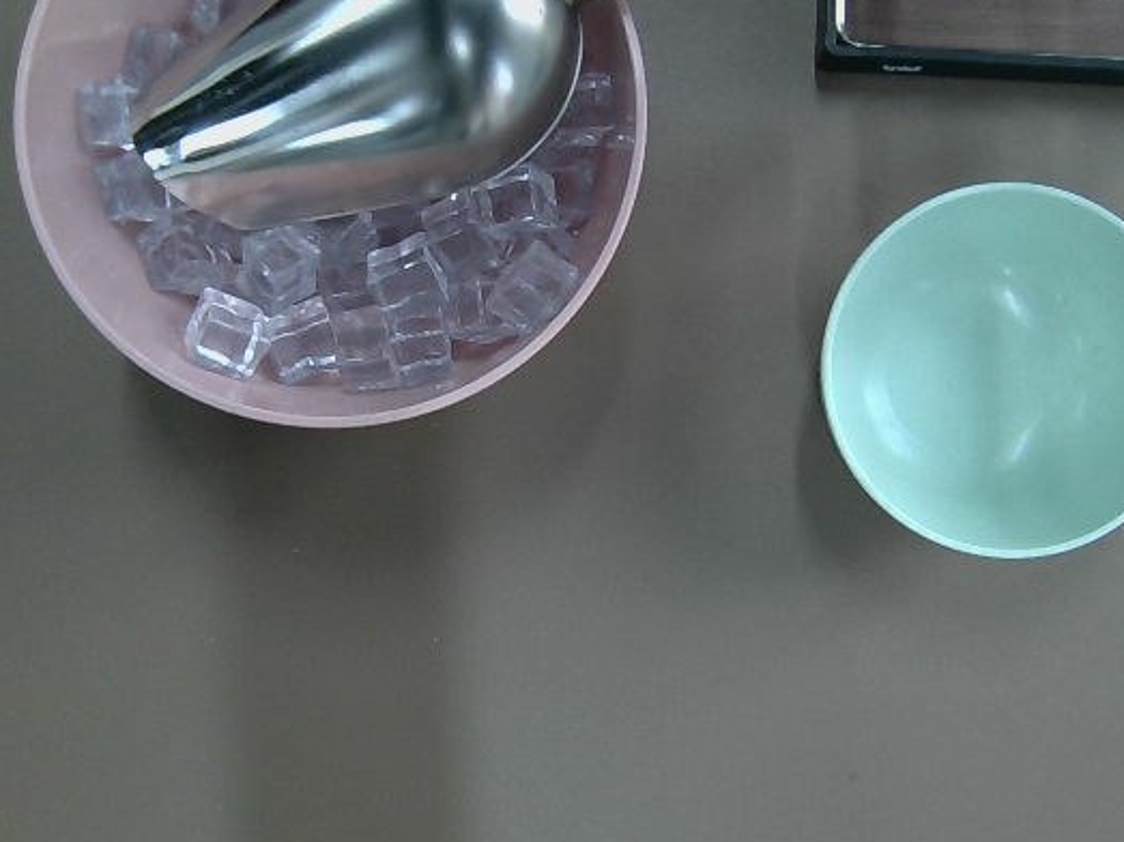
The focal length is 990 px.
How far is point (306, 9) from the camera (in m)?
0.300
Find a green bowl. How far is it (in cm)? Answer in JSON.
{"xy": [1009, 366], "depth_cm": 39.7}
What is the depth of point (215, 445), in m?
0.403
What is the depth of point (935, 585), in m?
0.405
